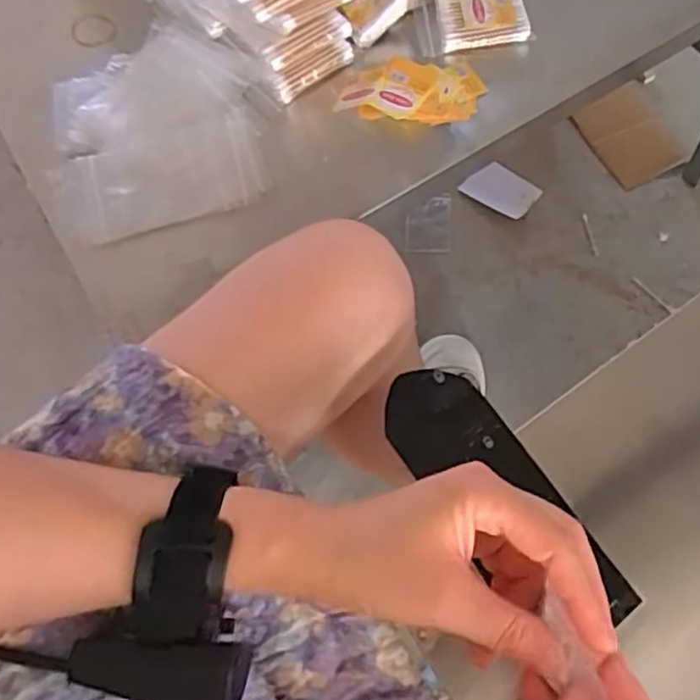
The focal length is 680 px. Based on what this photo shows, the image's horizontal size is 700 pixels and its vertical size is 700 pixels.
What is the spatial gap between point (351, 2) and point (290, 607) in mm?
439

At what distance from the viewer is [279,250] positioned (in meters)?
0.419

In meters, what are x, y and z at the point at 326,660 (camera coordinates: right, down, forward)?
(-0.005, 0.170, 0.424)

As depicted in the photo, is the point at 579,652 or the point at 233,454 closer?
the point at 579,652

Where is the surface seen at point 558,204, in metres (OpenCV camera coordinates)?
(0.327, -0.228, 0.993)

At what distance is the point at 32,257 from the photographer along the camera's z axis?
1.092 metres

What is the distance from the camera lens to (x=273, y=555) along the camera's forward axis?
0.321 metres

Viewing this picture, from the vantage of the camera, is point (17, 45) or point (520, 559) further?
point (17, 45)

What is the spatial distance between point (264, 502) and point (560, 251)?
76.4 centimetres

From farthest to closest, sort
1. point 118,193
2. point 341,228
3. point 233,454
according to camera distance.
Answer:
point 118,193
point 341,228
point 233,454

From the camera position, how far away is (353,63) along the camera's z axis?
21.36 inches

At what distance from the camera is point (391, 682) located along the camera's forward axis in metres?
0.406

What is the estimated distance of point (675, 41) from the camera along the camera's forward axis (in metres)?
0.520

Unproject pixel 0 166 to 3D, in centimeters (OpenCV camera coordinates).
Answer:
(-50.0, -28.6, 111.4)

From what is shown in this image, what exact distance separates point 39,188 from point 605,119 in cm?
83.2

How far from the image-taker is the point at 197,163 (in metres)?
0.498

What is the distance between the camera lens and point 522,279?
969mm

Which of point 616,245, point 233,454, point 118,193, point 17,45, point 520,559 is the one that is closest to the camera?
point 520,559

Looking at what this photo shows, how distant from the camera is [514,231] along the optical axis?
3.249ft

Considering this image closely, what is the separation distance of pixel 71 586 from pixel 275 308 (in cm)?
15.6

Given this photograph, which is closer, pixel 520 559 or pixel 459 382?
pixel 520 559

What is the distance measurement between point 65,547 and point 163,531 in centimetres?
3.7

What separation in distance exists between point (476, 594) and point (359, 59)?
42.5cm
